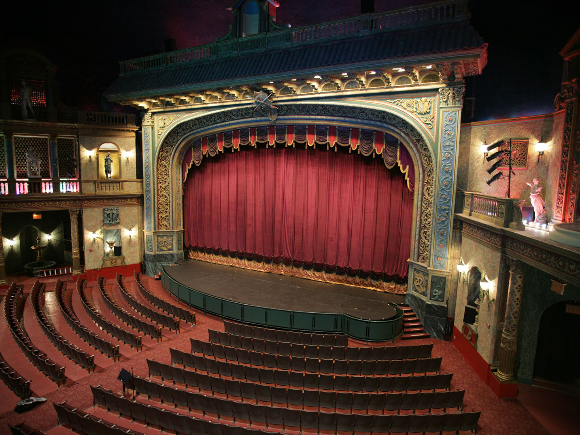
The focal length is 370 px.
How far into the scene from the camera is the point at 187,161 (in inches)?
672

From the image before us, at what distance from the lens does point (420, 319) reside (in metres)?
12.2

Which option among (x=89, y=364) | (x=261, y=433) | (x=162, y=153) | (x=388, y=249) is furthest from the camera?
(x=162, y=153)

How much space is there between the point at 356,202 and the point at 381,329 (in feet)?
16.9

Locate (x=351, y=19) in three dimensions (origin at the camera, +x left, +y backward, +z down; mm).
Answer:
(-1964, -11938, -6353)

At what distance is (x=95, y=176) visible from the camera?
1697 centimetres

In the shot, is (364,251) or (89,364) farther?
(364,251)

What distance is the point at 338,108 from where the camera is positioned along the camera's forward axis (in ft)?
42.4

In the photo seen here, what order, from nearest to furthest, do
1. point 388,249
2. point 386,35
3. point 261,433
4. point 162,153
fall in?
point 261,433
point 386,35
point 388,249
point 162,153

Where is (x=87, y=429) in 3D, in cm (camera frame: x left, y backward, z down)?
(365, -658, 381)

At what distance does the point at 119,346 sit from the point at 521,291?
1005 cm

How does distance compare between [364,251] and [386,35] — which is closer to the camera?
[386,35]

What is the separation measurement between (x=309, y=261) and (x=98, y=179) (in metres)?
10.4

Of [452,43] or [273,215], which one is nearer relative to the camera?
[452,43]

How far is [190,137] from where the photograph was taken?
1637 cm

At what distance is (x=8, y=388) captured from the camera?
27.3ft

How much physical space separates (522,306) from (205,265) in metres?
12.5

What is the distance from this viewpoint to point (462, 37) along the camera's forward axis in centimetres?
997

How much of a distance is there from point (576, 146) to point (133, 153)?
16760mm

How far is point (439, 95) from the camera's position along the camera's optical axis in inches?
445

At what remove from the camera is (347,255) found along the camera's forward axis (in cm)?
1474

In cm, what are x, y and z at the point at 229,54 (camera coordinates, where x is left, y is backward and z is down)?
(229, -1401, -617)

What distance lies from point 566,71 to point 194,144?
13.5 meters
